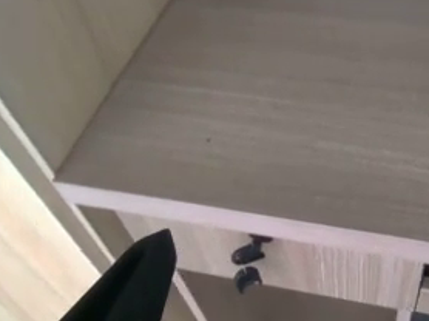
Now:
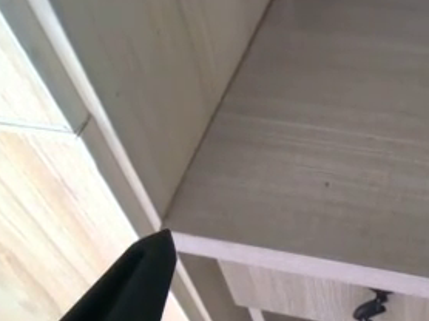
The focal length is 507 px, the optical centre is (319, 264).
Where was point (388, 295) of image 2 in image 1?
[266, 241]
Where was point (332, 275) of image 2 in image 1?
[210, 221]
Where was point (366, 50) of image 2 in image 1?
[263, 22]
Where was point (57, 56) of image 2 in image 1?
out of view
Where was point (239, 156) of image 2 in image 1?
[133, 117]
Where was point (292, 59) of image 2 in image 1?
[194, 32]
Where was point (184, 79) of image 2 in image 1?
[73, 43]
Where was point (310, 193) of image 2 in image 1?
[193, 148]
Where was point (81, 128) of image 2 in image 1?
out of view
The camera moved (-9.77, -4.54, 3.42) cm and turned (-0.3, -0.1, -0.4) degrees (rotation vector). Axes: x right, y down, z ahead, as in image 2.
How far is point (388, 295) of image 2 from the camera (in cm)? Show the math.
Match in image 1: (266, 241)
Lens distortion: small
Without the rotation = (266, 241) rotated by (0.3, 0.1, 0.4) degrees = (267, 238)
Disparity in x = 267 - 388 = -121 px
Pixels from centre = 267 - 319 = -52 px
Depth = (focal length * move right - pixels from centre * move ahead) / disparity = (507 * (-9.77) - (-52) * 3.42) / (-121) = (-4953.39 - (-177.84)) / (-121) = -4775.55 / (-121) = 39.5 cm
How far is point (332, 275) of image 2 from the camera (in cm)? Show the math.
Match in image 1: (210, 221)
Lens distortion: small
Without the rotation = (210, 221) rotated by (0.3, 0.1, 0.4) degrees = (211, 218)
Disparity in x = 211 - 332 = -121 px
Pixels from centre = 211 - 319 = -108 px
Depth = (focal length * move right - pixels from centre * move ahead) / disparity = (507 * (-9.77) - (-108) * 3.42) / (-121) = (-4953.39 - (-369.36)) / (-121) = -4584.03 / (-121) = 37.9 cm
